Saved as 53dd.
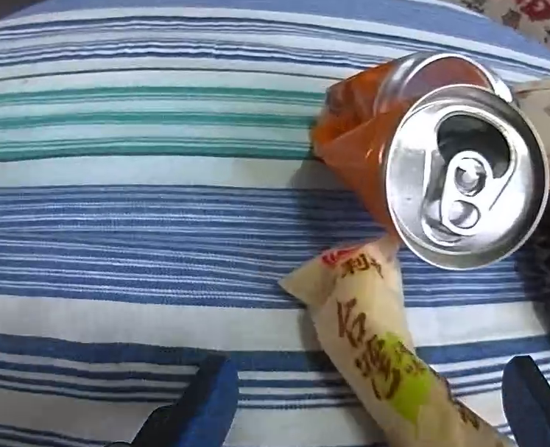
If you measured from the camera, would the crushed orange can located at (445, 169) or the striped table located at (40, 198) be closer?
The crushed orange can.

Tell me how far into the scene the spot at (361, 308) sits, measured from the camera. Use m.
0.118 meters.

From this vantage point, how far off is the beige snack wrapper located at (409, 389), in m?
0.104 meters.

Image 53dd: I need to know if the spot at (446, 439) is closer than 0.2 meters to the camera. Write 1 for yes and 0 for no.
1

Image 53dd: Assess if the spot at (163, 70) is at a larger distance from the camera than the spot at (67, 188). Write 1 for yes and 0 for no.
1

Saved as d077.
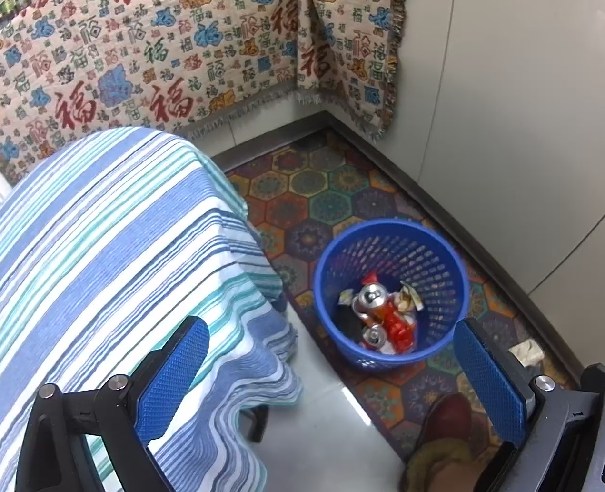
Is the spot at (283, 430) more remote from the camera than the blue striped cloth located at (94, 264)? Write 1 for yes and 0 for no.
1

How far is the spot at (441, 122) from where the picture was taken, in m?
0.543 meters.

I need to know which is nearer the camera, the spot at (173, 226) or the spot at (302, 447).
The spot at (173, 226).

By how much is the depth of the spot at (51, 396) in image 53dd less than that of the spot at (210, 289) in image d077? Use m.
0.130 meters.

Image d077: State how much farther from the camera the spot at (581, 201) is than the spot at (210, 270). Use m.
0.045 meters.

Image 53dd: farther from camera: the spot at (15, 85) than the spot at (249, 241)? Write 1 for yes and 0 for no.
1

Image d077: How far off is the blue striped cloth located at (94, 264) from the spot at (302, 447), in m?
0.514 meters.

